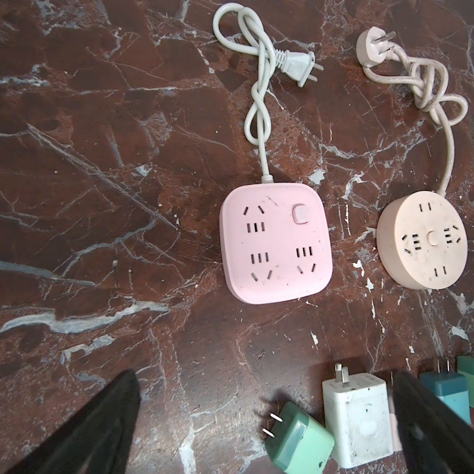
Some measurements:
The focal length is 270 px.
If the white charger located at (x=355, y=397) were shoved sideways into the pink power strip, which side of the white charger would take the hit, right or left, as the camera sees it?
left
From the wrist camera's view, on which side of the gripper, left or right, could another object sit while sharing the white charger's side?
right
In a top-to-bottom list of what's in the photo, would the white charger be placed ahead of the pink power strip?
no
